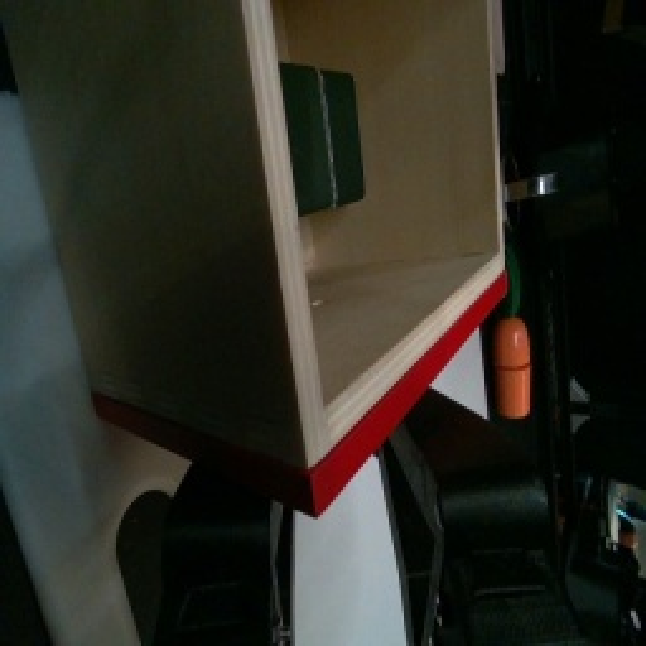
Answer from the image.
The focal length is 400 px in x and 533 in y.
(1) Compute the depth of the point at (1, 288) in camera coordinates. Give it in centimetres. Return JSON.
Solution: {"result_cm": 9.1}
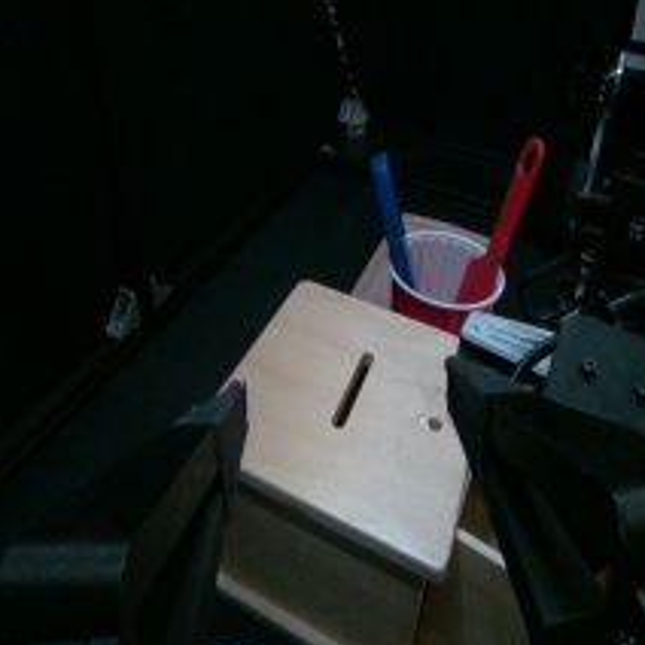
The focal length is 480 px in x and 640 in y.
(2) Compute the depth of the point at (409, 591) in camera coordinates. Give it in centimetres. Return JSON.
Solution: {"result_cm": 22.3}
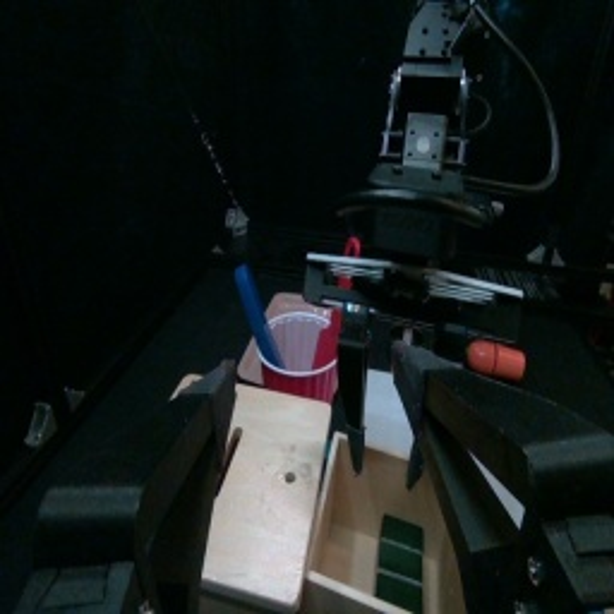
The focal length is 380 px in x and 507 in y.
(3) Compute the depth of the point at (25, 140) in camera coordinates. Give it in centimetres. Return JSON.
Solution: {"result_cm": 35.5}
